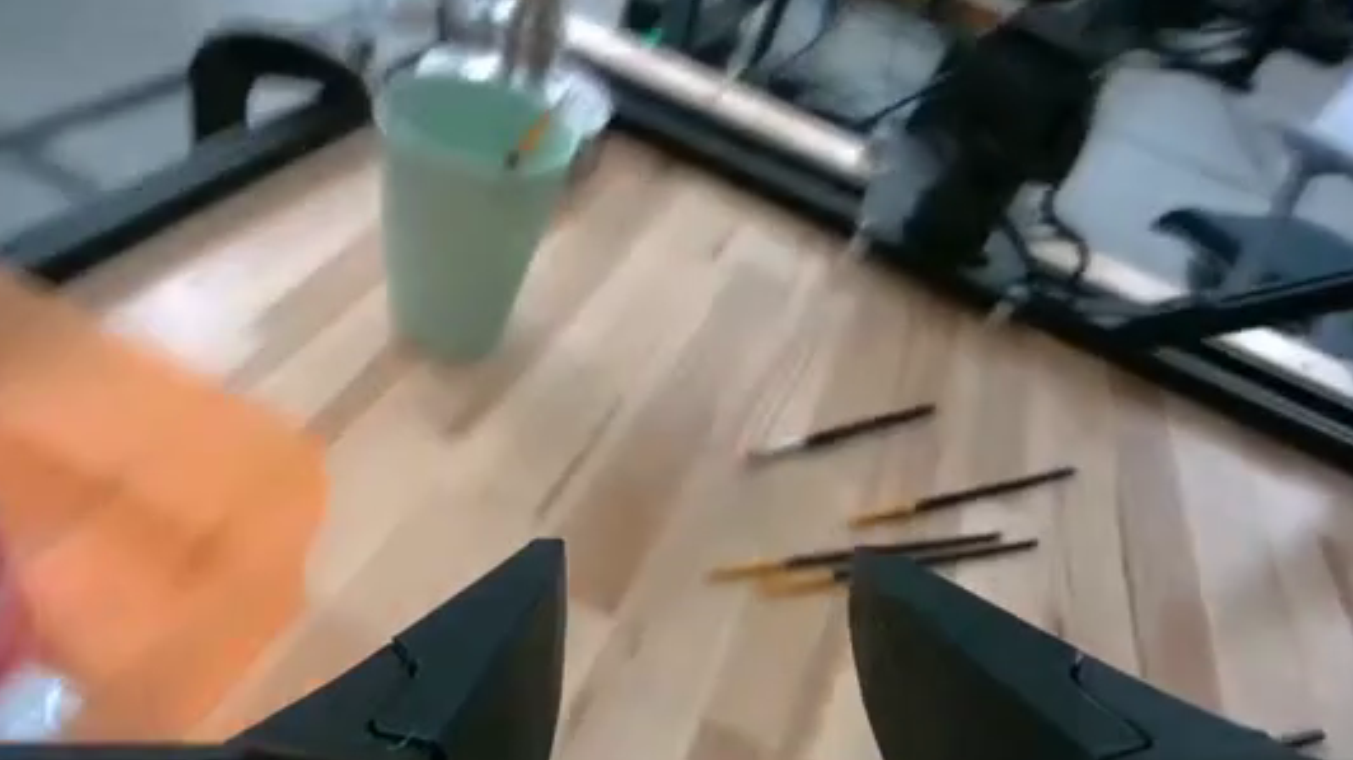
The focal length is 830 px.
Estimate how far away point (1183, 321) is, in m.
0.536
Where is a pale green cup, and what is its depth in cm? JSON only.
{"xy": [469, 207], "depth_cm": 32.0}
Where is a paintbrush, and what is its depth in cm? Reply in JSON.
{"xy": [944, 499], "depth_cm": 41.4}
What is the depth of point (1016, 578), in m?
0.392
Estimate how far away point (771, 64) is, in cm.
245.6
